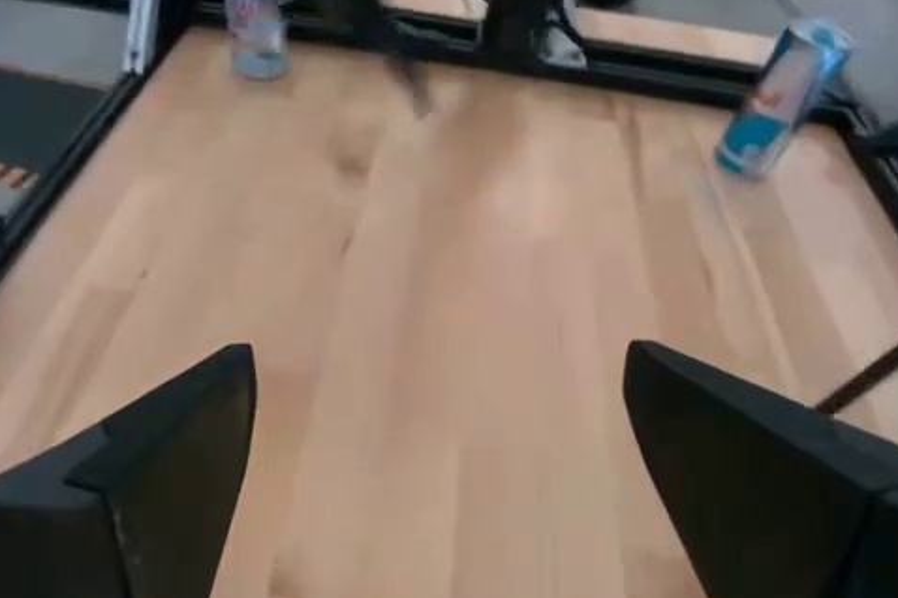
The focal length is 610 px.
Input: Is the blue-tabbed silver beverage can at (816, 46) more than 4 inches in width? Reply YES or NO.
Output: NO
Input: From this vantage point, how far off is the blue-tabbed silver beverage can at (816, 46), in inches? Roughly is fine.
Output: about 19 inches
